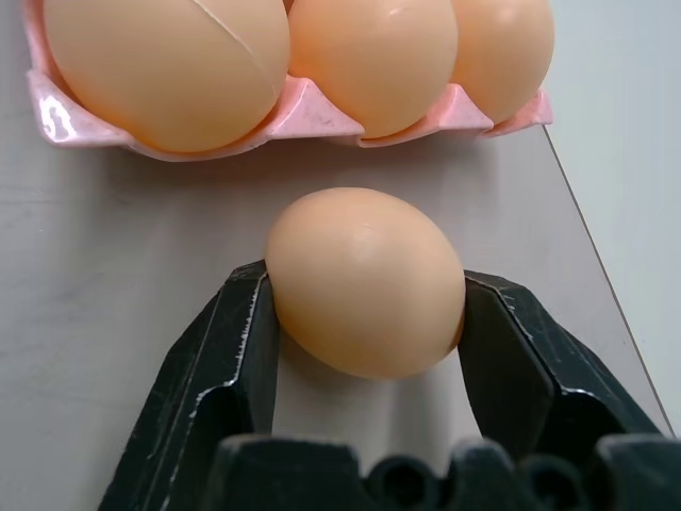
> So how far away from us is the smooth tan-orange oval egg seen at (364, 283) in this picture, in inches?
3.0in
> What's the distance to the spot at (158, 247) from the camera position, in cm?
8.7cm
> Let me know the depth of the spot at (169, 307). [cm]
8.3cm
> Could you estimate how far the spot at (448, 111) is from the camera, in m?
0.102m
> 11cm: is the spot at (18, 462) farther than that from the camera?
no
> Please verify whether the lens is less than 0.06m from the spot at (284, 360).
no
